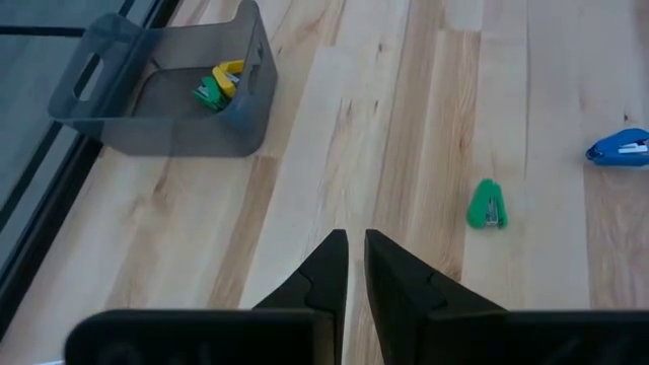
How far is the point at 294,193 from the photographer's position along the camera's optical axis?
1.025 feet

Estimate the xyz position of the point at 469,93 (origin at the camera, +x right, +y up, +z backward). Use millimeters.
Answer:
(139, 90, -319)

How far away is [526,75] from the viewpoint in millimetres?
315

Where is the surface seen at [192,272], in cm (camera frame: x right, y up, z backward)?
(-12.3, -7.9, -30.0)

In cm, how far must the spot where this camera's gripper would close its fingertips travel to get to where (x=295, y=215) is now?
19.7

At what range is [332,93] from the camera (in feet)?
1.148

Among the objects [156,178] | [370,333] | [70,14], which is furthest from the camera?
[70,14]

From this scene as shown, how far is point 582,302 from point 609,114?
0.551ft

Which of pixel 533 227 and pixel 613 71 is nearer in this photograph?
pixel 533 227

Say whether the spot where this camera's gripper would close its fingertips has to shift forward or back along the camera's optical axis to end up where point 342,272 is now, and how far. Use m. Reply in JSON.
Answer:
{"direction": "back", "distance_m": 0.034}

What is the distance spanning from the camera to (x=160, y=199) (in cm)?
33.9

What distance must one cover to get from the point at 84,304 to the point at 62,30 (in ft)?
7.980

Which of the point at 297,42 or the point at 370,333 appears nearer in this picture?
the point at 370,333

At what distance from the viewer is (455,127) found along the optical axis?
12.11 inches

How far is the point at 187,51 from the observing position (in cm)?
38.5

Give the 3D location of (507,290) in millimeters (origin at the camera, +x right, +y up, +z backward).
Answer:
(137, -79, -246)

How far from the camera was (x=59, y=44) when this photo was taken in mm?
1946

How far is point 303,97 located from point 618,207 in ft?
0.966

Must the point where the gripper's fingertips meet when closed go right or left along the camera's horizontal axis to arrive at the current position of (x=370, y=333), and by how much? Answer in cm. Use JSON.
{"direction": "right", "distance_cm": 2.4}

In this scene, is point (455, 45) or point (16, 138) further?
point (16, 138)

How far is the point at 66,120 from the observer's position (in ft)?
0.971

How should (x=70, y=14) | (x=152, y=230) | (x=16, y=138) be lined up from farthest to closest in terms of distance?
(x=70, y=14)
(x=16, y=138)
(x=152, y=230)

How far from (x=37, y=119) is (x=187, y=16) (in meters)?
1.849

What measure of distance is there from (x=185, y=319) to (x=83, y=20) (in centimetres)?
265.5

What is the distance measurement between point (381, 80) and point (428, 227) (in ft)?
0.537

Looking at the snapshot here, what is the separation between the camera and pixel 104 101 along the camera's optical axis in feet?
1.195

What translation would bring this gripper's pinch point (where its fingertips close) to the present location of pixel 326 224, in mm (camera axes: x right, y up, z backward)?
(-11, -16, -185)
